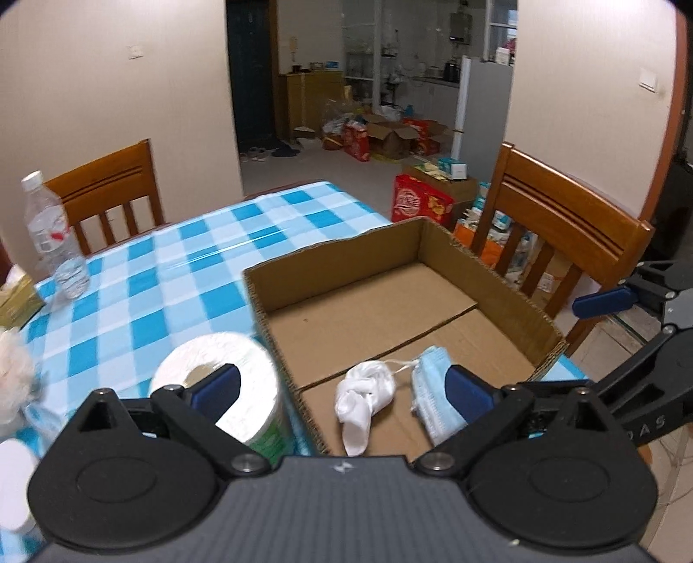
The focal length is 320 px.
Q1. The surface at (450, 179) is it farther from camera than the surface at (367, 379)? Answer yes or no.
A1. Yes.

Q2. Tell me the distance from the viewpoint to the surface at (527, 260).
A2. 59.0 in.

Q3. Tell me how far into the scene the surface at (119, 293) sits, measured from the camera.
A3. 16.4 in.

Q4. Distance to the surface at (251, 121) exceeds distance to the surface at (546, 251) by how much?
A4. 109.4 in.

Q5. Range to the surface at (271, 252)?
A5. 19.4 in.

